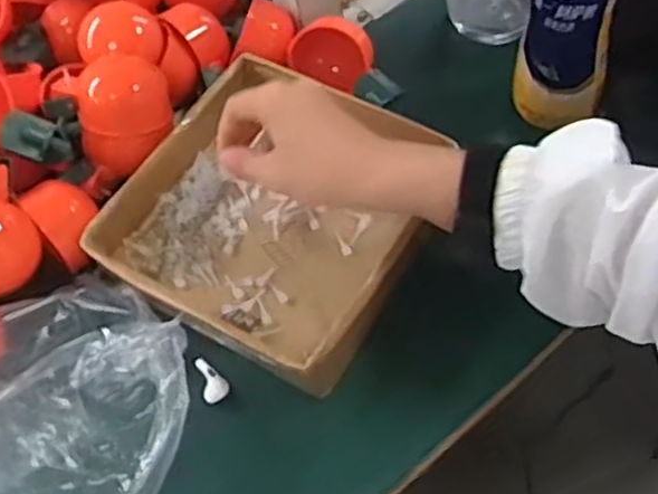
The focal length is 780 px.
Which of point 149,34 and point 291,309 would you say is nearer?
point 291,309

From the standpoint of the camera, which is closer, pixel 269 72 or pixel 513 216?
pixel 513 216

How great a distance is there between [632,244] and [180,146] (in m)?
0.319

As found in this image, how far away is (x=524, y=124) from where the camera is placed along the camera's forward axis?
57.9 cm

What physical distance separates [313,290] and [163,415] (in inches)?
4.81

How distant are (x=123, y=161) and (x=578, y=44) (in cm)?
32.7

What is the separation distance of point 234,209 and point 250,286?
0.207 ft

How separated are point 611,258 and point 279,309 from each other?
8.79 inches

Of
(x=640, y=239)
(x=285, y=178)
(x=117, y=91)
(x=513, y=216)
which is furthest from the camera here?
(x=117, y=91)

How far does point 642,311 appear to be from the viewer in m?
0.394

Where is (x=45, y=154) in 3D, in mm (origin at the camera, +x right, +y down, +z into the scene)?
(-190, -63, 543)

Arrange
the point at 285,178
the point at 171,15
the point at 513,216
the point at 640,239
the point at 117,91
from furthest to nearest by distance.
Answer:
the point at 171,15 > the point at 117,91 > the point at 285,178 > the point at 513,216 > the point at 640,239

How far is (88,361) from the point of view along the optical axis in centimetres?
47.3

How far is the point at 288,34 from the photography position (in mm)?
603

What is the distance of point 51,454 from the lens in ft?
1.624

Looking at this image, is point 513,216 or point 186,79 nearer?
point 513,216

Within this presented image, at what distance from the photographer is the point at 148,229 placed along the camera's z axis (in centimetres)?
56.2

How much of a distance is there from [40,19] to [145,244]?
0.730 ft

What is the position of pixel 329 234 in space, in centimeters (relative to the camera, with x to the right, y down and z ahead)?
(0.1, -0.9, 54.0)

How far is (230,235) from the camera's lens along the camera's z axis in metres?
0.553

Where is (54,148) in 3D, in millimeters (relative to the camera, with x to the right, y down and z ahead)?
(-185, -67, 544)

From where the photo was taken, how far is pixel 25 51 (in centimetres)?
62.1

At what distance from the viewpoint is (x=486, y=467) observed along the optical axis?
86.8 centimetres
